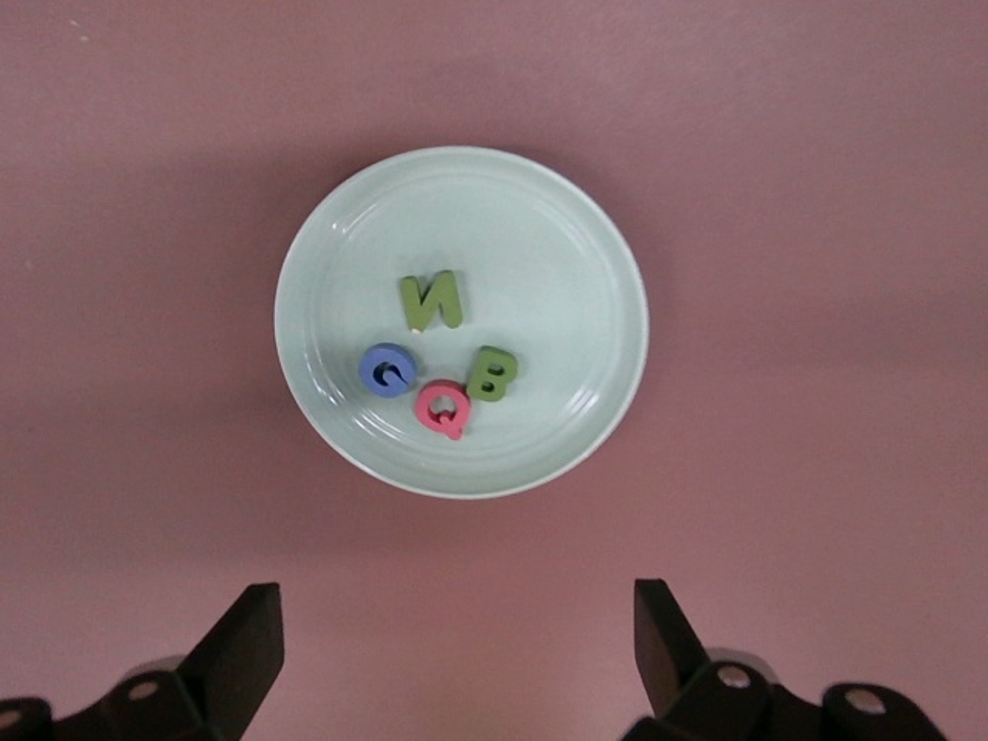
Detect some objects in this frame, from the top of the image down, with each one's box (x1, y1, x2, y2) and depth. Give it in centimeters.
- light green plate: [275, 147, 648, 499], 32.4 cm
- green letter: [400, 270, 463, 332], 32.4 cm
- green letter: [466, 346, 519, 401], 34.7 cm
- pink letter: [415, 380, 471, 442], 35.3 cm

